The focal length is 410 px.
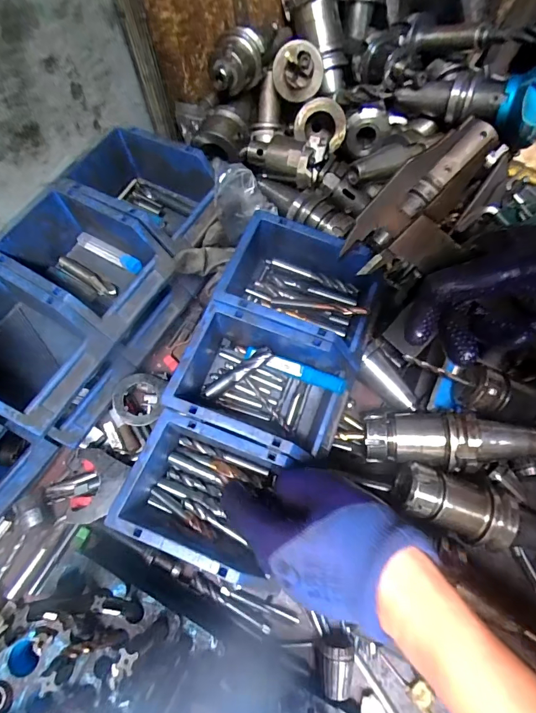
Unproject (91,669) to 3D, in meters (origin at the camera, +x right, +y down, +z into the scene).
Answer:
(-0.145, 0.257, 0.333)

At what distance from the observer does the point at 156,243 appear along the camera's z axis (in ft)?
1.34

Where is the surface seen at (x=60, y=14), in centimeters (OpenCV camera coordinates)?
(-17.9, -29.4, 35.1)

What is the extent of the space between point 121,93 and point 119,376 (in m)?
0.31

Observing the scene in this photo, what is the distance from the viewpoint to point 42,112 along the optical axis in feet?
1.27

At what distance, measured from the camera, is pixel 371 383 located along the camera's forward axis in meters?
0.44

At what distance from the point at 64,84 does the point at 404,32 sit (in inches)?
16.47

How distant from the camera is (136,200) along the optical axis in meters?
0.49

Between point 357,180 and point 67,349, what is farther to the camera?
point 357,180

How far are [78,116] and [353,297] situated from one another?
337 mm

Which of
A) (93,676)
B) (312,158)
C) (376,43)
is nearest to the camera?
(93,676)

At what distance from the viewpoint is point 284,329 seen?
14.44 inches

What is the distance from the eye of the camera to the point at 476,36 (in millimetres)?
477

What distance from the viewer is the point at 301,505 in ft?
0.93

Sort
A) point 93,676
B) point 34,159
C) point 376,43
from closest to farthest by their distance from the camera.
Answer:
1. point 93,676
2. point 34,159
3. point 376,43

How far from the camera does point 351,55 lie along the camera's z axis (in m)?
0.53

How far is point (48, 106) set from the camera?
0.39 metres

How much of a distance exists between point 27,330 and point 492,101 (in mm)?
578

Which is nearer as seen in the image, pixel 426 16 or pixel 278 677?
pixel 278 677

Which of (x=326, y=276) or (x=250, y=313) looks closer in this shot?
(x=250, y=313)

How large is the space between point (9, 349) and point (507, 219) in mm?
552

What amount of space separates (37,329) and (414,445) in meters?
0.41

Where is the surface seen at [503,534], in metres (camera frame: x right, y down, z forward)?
(0.213, 0.161, 0.368)
